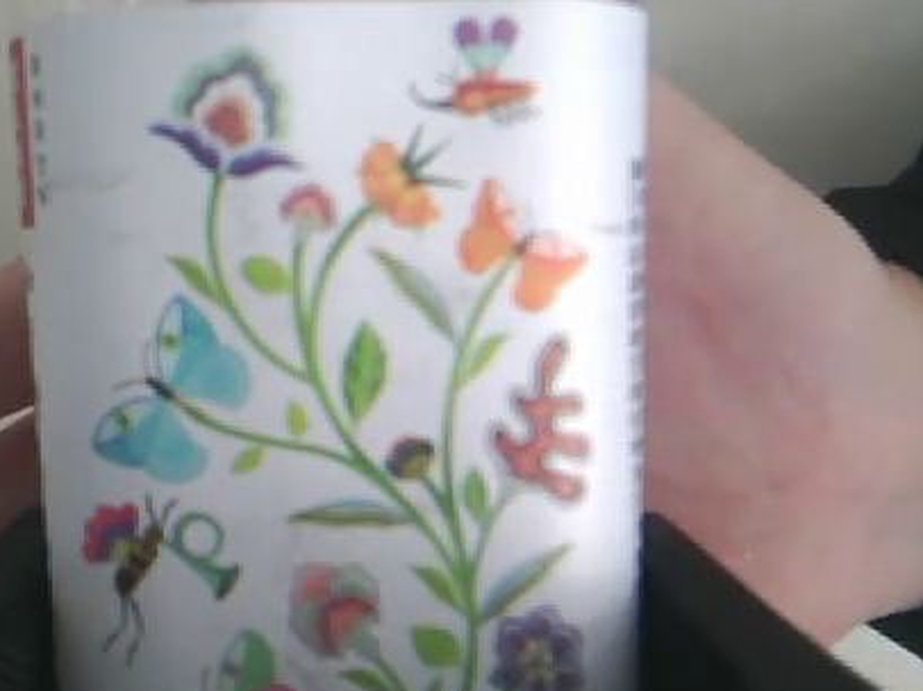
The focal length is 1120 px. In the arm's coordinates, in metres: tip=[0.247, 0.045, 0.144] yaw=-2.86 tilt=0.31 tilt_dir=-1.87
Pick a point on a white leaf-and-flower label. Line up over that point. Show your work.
White leaf-and-flower label: pixel (346, 437)
Going straight down, the gripper lands at: (355, 595)
Error right in the image ≈ -0.007 m
Error up in the image ≈ 0.024 m
Image right, in the arm's axes = (cos(yaw), sin(yaw)) = (cos(-2.86), sin(-2.86)) = (-0.961, -0.278)
Image up, in the arm's axes = (-sin(yaw), cos(yaw)) = (0.278, -0.961)
Move = error right * image right + error up * image up = -0.007 * (-0.961, -0.278) + 0.024 * (0.278, -0.961) = (0.013, -0.021) m
Target = tip + move = (0.247, 0.045) + (0.013, -0.021) = (0.260, 0.024) m
Distance to move = sqrt(0.013^2 + (-0.021)^2) = 0.025 m
Lined up before moving (within 0.02 m)? 0.025 >= 0.02, so no
